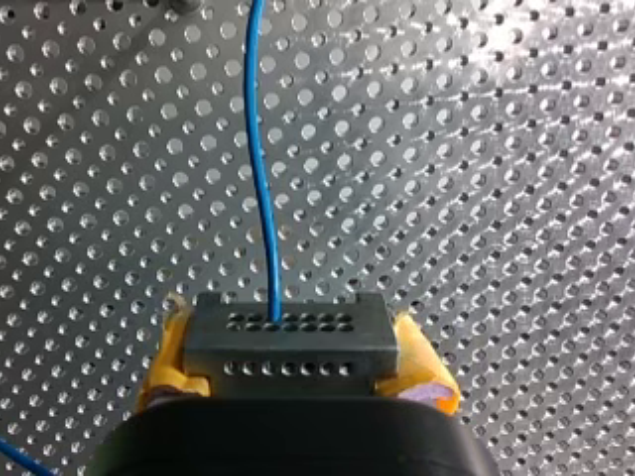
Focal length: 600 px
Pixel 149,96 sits 34 centimeters from the camera.
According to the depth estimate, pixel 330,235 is 38 centimeters from the camera.
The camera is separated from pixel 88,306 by 38 centimeters.
